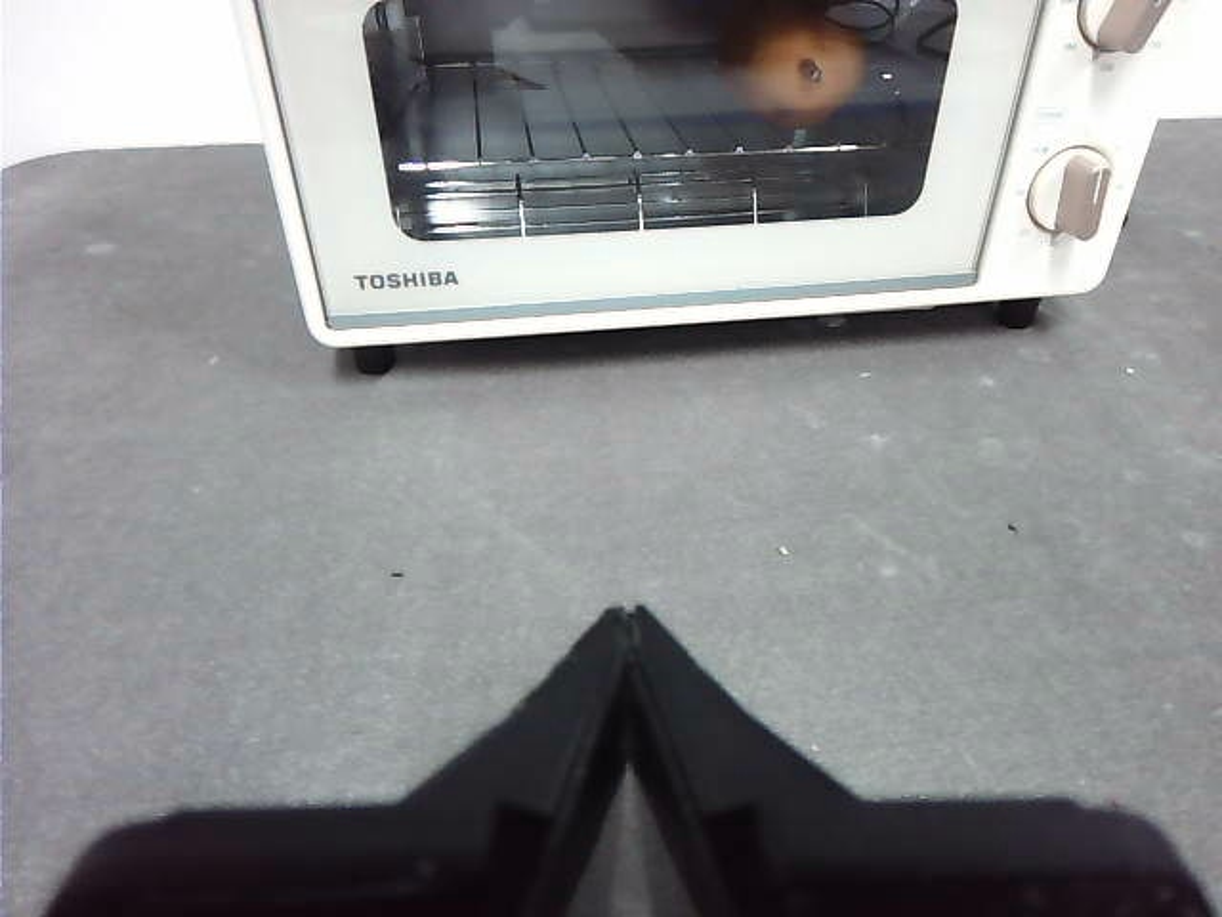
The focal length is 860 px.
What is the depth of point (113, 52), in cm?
64.8
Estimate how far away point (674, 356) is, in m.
0.414
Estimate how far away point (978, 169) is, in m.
0.366
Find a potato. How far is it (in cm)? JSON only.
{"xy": [804, 67], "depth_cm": 33.7}
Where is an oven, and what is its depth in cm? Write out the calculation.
Position in the image: (671, 295)
Edge pixels: (273, 188), (1135, 188)
Span in pixels = 1135 − 273 = 862 px
Physical span ≈ 35.5 cm
Distance from the camera = focal length × physical span / span in pixels = 860 × 35.5 / 862 = 35.4 cm
